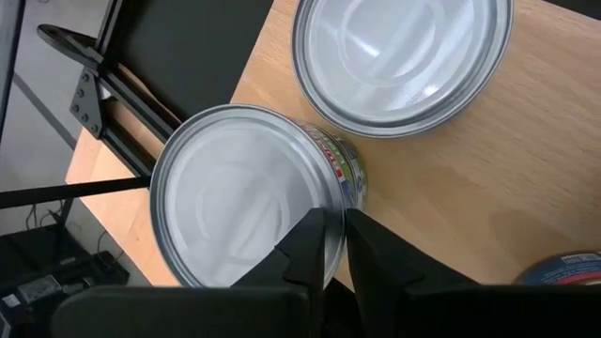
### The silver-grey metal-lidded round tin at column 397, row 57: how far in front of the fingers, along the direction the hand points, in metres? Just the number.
0.034

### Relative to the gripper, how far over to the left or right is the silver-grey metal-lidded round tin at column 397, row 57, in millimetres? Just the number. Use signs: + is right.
28

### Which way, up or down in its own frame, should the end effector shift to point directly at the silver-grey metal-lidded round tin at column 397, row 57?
up

